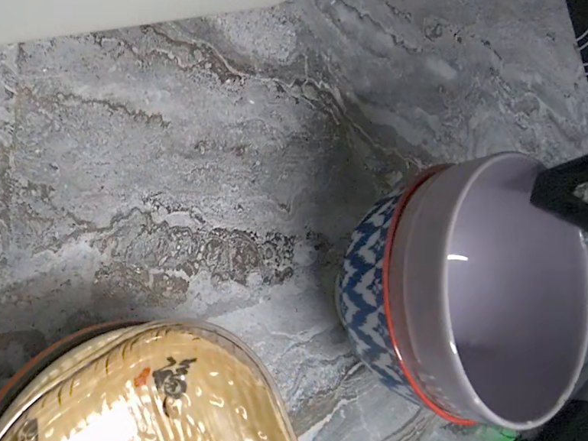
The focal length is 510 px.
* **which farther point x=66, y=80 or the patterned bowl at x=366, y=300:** the patterned bowl at x=366, y=300
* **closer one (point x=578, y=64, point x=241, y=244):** point x=241, y=244
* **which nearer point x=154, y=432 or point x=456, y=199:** point x=154, y=432
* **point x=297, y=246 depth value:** 300 mm
